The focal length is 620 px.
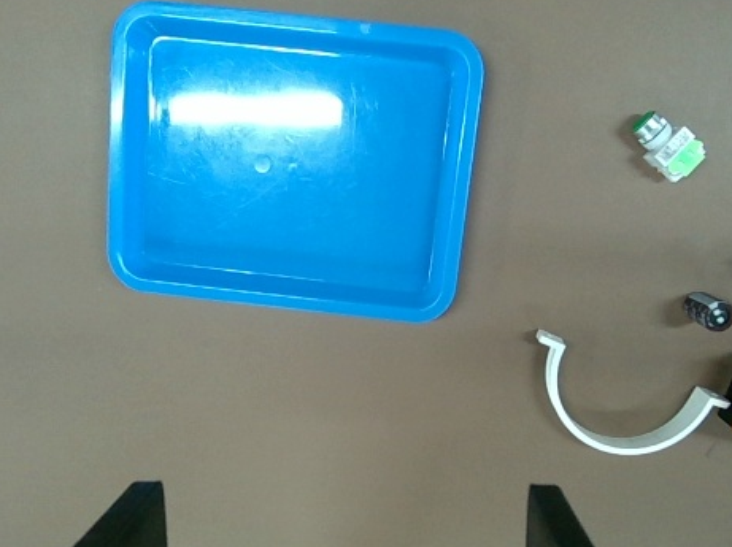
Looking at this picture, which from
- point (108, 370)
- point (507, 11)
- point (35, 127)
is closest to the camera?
point (507, 11)

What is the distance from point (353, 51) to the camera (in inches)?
22.36

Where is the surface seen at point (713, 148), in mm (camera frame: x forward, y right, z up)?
(566, 326, 118)

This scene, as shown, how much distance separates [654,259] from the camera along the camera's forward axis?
58.7 centimetres

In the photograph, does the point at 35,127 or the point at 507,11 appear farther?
the point at 35,127

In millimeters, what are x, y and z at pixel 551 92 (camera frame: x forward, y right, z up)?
(568, 173, 168)

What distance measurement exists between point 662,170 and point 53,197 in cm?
58.3

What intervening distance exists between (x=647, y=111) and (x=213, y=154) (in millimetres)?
410

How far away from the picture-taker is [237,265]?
61.3 cm

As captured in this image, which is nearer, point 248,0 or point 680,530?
point 248,0

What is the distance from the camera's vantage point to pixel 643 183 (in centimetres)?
57.6

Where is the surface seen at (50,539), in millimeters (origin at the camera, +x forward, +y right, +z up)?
(682, -351, -297)

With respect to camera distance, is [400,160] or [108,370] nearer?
[400,160]

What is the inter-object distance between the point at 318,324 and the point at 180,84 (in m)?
0.264

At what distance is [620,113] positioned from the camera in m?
0.567

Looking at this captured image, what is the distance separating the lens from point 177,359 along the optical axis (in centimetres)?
63.6

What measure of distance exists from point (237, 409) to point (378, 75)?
36.3 centimetres

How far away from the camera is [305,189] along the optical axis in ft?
1.956

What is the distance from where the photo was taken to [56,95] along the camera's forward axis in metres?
0.598

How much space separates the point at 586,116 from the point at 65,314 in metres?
0.550

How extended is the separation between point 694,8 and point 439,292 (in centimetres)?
34.5

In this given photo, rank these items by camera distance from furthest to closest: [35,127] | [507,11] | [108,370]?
1. [108,370]
2. [35,127]
3. [507,11]

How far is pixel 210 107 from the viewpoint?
58.9cm
